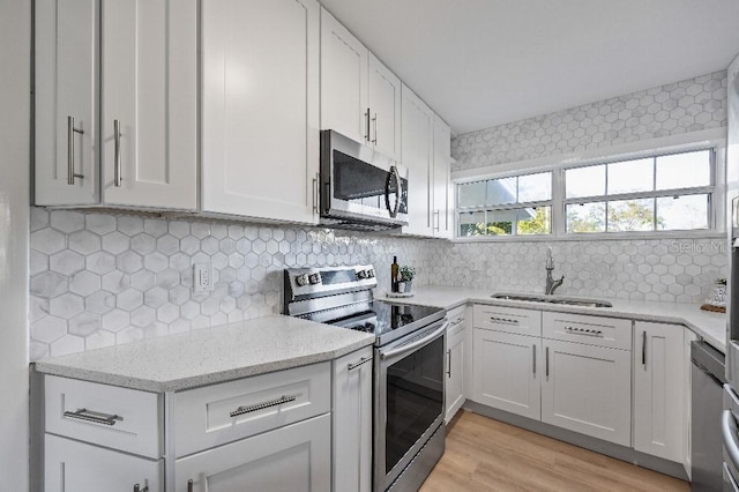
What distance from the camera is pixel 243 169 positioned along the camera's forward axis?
1210 mm

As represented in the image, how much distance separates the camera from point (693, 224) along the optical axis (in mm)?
2248

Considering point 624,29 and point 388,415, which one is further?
point 624,29

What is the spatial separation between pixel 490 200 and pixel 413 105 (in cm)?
130

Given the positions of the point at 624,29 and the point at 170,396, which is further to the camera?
the point at 624,29

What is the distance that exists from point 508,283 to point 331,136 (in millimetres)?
2181

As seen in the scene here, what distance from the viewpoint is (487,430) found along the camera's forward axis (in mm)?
2285

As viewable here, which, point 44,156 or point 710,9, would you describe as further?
point 710,9

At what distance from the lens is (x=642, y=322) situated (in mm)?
1866

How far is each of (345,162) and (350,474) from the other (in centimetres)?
136

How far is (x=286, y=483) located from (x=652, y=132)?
123 inches

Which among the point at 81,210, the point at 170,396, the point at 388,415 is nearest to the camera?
the point at 170,396

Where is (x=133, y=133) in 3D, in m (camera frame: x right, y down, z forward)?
(-0.71, -0.34, 0.95)

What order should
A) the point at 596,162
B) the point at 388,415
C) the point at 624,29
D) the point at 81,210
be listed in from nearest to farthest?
the point at 81,210, the point at 388,415, the point at 624,29, the point at 596,162

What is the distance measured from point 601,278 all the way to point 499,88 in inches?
65.9

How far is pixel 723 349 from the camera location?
123 cm

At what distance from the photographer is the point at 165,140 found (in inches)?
39.4

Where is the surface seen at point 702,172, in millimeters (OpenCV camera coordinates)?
(2359, -519, 2244)

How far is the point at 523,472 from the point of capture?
1.84m

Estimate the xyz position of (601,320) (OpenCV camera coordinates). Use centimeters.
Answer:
(145, 47, 199)

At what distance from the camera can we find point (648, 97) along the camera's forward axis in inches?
92.0

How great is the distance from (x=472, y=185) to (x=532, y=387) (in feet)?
6.36

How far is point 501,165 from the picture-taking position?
9.70 feet
